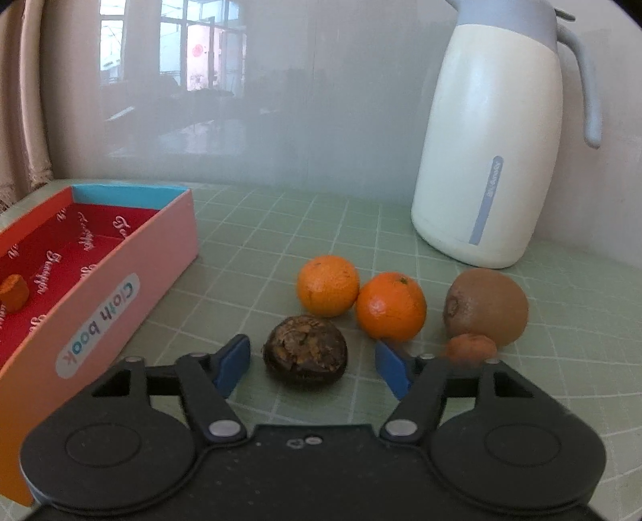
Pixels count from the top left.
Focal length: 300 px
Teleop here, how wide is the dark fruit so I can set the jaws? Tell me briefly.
The dark fruit: about 0.043 m.
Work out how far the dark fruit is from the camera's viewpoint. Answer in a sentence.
I'd estimate 0.140 m.
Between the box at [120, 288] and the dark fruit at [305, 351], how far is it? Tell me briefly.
About 0.110 m.
